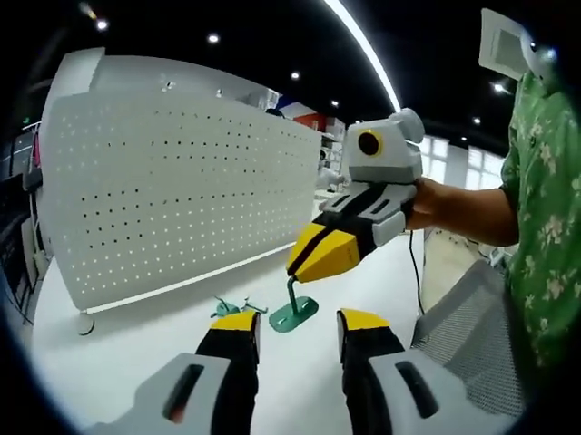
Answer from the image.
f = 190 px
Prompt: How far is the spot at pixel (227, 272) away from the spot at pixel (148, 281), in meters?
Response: 0.189 metres

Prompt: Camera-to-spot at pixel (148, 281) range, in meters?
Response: 0.272 metres

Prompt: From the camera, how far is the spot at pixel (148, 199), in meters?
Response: 0.249 metres

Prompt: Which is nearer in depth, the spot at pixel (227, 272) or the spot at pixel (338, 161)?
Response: The spot at pixel (227, 272)

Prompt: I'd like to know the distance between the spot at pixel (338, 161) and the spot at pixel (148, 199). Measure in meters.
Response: 5.004 metres

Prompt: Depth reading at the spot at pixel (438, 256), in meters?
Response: 2.560 metres

